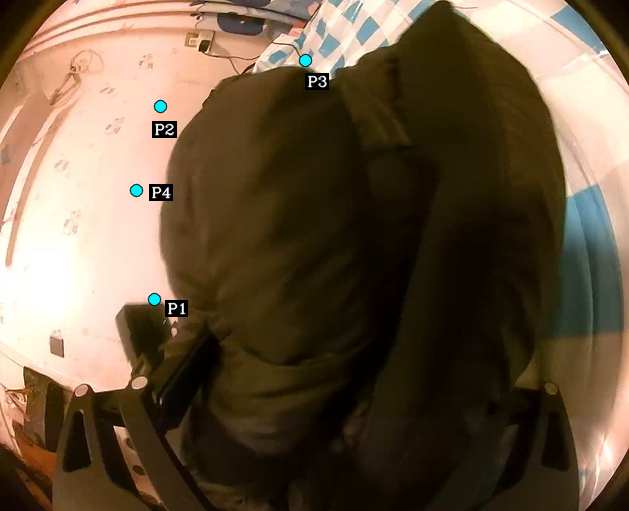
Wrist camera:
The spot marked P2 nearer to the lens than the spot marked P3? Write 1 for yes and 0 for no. 0
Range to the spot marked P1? about 780 millimeters
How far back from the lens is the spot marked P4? about 791 millimeters
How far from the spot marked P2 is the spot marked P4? about 492 millimeters
